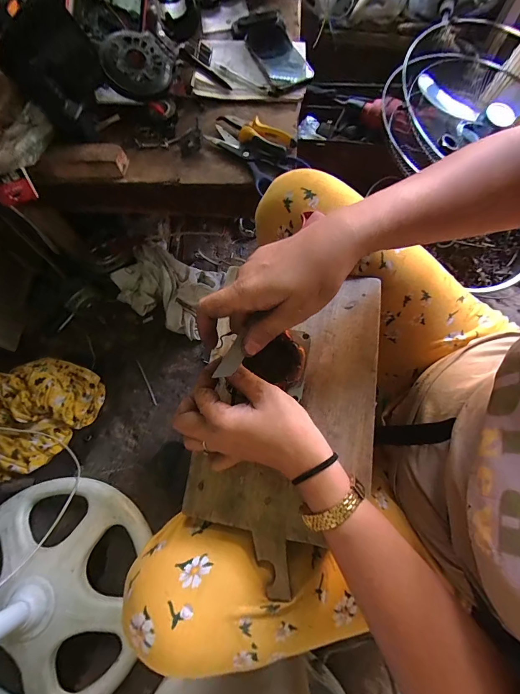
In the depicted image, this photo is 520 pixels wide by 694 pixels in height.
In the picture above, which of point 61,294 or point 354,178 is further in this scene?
point 354,178

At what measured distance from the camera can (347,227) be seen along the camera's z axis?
23.3cm

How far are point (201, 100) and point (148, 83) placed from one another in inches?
3.79

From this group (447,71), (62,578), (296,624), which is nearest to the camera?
(296,624)

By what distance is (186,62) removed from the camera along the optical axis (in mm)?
631

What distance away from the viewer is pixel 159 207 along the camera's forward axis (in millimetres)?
660

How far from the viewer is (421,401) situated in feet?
1.234

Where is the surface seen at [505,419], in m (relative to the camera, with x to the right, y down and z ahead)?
(0.176, 0.052, 0.233)

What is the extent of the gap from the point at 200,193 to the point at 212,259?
315mm

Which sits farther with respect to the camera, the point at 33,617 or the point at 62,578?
the point at 62,578

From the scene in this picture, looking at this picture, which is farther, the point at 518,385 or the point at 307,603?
the point at 307,603

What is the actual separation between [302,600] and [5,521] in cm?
71.8

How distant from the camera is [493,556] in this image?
20.9 cm

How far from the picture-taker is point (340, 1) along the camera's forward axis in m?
0.880

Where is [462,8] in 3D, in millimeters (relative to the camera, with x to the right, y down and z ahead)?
(485, -808, 778)

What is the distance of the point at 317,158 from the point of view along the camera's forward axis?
34.50 inches

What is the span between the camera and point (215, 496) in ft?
1.036

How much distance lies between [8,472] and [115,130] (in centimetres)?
74.7

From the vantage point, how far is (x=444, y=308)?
1.326 ft

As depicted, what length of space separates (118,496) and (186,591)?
0.499 m

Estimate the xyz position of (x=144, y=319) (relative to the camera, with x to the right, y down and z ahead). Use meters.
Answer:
(-0.301, -0.072, 0.848)

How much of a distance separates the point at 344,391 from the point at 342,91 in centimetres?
94.2

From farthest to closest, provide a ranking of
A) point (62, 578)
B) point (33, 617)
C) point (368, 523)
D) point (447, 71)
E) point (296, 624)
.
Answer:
point (447, 71)
point (62, 578)
point (33, 617)
point (296, 624)
point (368, 523)
